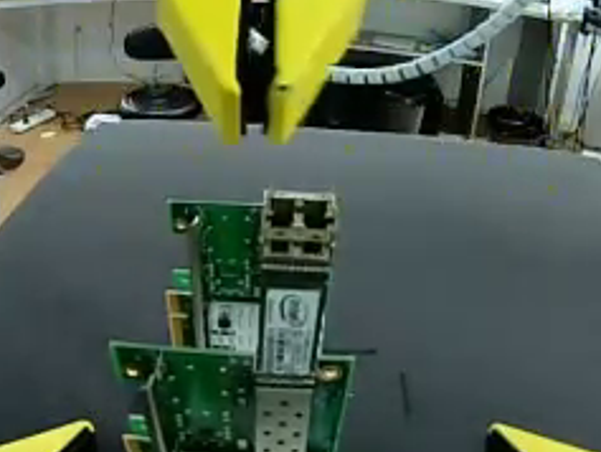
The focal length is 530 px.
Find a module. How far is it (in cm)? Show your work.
Pixel: (232, 435)
Edges: (120, 377), (351, 377)
Size in the image = 351 - 120 = 231 px
Actual size ≈ 6.5 cm
Depth = focal length · actual size / size in the image = 530 · 6.5 / 231 = 14.9 cm
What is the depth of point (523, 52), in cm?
252.7
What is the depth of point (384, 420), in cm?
29.7
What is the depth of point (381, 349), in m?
0.346
